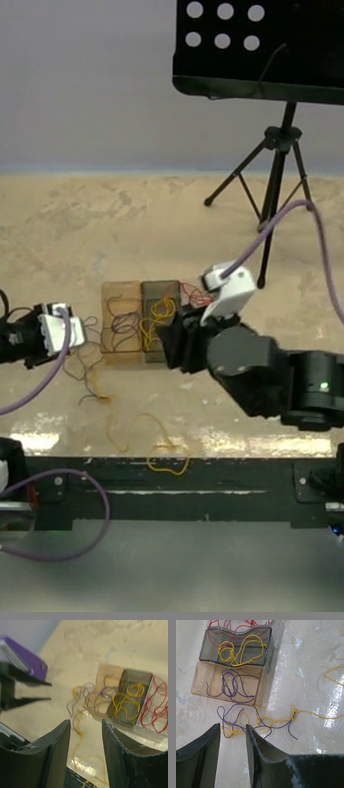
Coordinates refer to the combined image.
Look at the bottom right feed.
Measured sideways from the fingers, the position of the small knot @ <293, 717> is 12.4 centimeters right.
For alignment with the three-part box @ <227, 697>, the direction of travel is left.
The three-part box @ <227, 697> is at a depth of 35.6 centimeters.
From where the picture was taken, the small knot @ <293, 717> is about 29.4 centimeters away.
